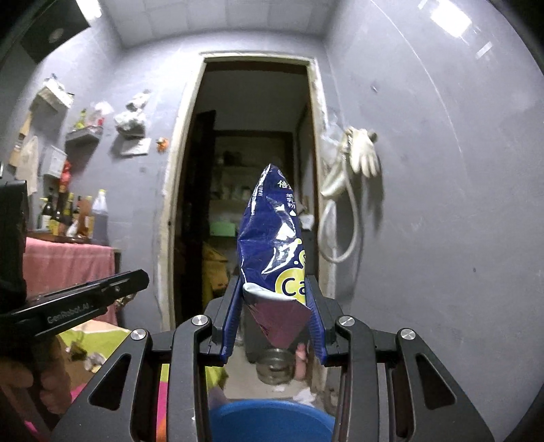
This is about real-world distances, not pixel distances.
Input: How far from point x=179, y=220 is point x=310, y=394?
Output: ~1.100m
Input: How far back from the lens is point x=335, y=178?
Output: ~0.790m
Input: Tell me which of point x=254, y=215 and point x=313, y=382 is more distant from the lens.
Output: point x=313, y=382
Input: Nearer to camera: point x=262, y=278, or point x=179, y=220?
Output: point x=262, y=278
Input: Checking: how far is point x=428, y=124 from my camera right now?
Output: ~0.392m
Input: How far away from the viewer does point x=310, y=394 sit?
Output: ~0.788m
